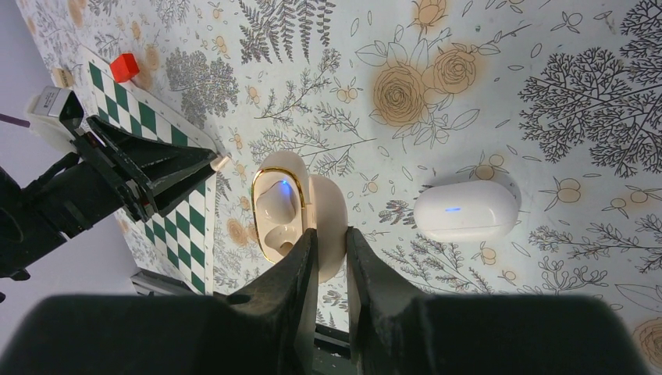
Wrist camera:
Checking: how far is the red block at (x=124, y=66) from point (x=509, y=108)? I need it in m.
approx. 0.454 meters

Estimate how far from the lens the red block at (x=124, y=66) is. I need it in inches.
approx. 16.9 inches

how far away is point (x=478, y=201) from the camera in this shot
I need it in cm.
approx. 20.6 centimeters

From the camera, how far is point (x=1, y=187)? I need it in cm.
approx. 26.2 centimeters

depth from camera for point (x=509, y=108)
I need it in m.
approx. 0.197 meters

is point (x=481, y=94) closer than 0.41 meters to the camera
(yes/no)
yes

